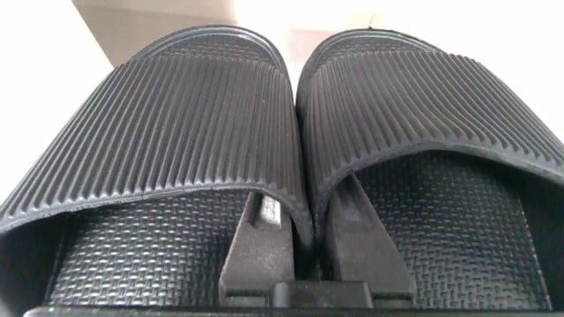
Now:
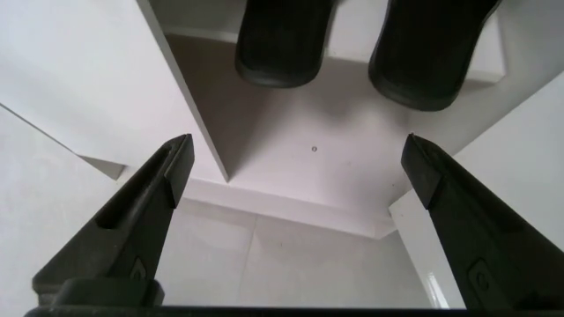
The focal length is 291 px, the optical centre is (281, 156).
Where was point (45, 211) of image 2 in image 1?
out of view
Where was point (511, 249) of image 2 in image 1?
on the gripper
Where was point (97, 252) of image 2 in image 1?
on the gripper
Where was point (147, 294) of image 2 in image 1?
on the gripper
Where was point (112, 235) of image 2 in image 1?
on the gripper
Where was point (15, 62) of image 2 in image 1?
out of view
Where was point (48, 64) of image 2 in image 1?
out of view
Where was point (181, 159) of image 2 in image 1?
on the gripper
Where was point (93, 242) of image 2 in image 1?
on the gripper
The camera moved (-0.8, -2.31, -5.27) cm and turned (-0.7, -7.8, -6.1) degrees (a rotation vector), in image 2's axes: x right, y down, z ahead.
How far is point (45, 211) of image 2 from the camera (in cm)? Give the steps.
Same point in image 1: out of view, so can't triangulate
Depth ≈ 58.6 cm
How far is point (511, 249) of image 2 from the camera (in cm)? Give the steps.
Same point in image 1: it moves with the camera, so can't triangulate
Depth ≈ 7.3 cm
